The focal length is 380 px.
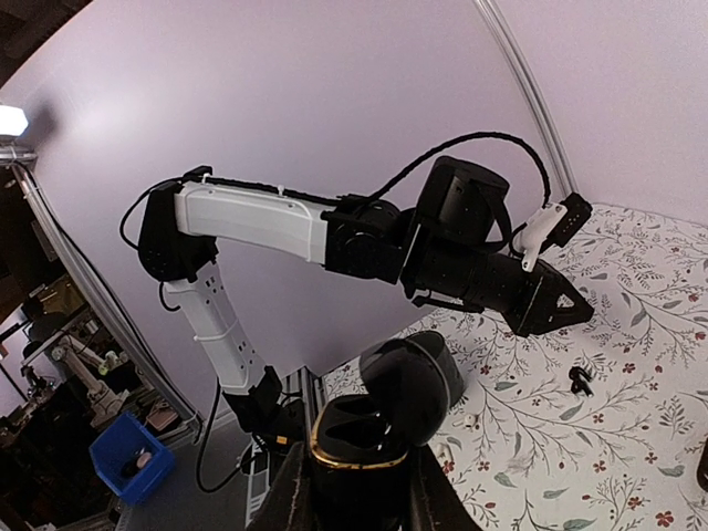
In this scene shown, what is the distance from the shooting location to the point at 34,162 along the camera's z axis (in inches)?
22.84

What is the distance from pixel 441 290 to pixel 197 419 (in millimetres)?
698

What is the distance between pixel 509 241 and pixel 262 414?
0.416m

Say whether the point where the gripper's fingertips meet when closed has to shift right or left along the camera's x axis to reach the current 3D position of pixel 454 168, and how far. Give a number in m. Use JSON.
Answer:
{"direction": "right", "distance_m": 0.081}

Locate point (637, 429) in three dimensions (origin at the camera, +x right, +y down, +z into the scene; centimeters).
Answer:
(29.2, 17.2, 28.7)

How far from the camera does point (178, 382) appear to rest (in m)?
0.756

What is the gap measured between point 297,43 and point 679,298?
764 mm

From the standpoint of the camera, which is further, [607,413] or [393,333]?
[393,333]

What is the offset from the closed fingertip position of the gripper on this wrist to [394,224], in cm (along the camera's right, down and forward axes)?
(3.5, -8.9, 25.5)

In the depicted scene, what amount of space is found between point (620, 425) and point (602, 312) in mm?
199

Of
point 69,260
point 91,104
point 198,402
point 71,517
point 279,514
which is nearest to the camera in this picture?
point 279,514

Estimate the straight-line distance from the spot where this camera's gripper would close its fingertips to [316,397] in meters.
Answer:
0.637

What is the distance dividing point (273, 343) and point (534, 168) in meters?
0.697

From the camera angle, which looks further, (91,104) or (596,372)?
(91,104)

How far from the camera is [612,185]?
2.125ft

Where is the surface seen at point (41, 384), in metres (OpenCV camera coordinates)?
(-2.914, 1.123, 2.530)

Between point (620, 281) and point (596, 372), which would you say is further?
point (620, 281)

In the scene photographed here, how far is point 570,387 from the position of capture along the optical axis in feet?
1.289

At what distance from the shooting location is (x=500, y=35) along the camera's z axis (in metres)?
0.671

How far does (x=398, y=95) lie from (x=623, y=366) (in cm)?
60.5

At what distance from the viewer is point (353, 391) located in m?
0.635

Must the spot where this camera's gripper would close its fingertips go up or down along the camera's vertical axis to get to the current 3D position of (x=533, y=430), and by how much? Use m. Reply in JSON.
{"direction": "down", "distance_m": 0.141}

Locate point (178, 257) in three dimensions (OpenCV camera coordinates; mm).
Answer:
(-203, -7, 402)

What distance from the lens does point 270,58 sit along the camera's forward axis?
2.059 feet

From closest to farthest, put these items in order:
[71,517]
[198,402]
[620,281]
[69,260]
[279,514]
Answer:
[279,514], [620,281], [69,260], [198,402], [71,517]

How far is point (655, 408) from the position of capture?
29.2 cm

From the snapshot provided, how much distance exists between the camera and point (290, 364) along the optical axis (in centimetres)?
79.7
